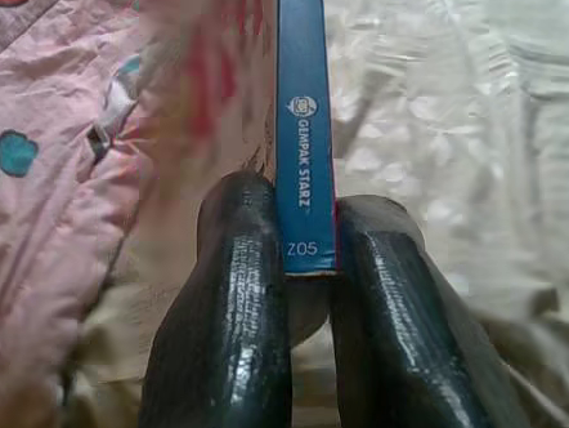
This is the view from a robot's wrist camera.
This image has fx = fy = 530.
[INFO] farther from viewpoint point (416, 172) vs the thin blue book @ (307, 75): Point (416, 172)
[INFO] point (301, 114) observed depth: 0.09 m
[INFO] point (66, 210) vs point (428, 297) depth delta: 0.30 m
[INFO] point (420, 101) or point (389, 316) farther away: Point (420, 101)
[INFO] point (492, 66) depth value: 0.52 m
